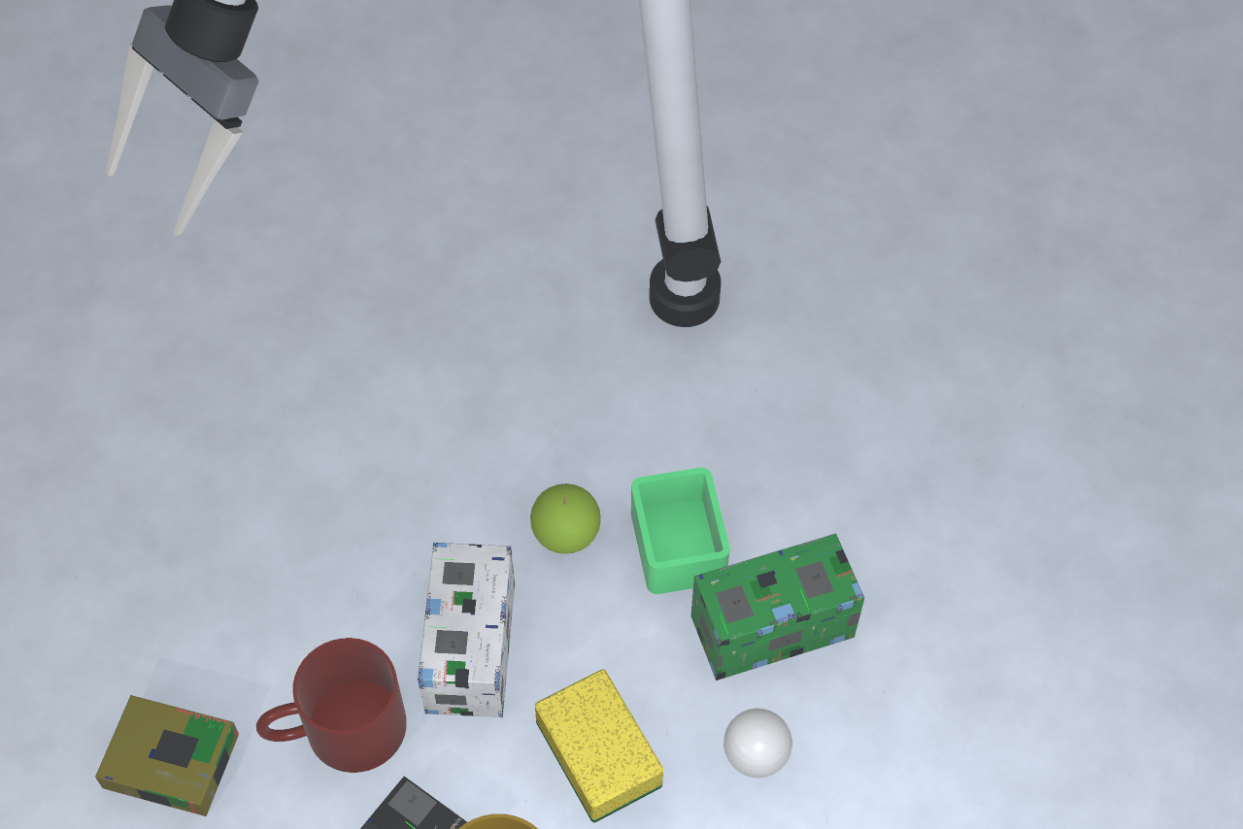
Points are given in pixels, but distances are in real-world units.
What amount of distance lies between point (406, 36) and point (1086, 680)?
96.5 cm

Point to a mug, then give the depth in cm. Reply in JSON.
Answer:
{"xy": [344, 702], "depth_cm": 162.4}

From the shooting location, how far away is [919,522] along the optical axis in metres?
1.721

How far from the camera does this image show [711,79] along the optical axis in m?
1.990

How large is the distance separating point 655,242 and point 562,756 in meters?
0.556

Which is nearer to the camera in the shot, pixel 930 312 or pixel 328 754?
pixel 328 754

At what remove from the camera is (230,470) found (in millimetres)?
1746

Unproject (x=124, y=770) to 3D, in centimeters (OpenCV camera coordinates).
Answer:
(-40.7, 29.2, 156.6)

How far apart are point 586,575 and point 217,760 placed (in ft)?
1.163

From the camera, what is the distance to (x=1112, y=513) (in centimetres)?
172.6

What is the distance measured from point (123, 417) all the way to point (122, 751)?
0.344 metres

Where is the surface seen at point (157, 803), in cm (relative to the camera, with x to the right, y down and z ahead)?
(-38.4, 32.2, 158.0)

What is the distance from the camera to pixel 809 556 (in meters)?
1.613

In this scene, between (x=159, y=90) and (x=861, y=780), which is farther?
(x=159, y=90)

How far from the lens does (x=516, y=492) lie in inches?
68.30

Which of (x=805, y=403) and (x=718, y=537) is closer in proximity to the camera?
(x=718, y=537)

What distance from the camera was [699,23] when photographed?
203.0 centimetres

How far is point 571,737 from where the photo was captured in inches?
61.84
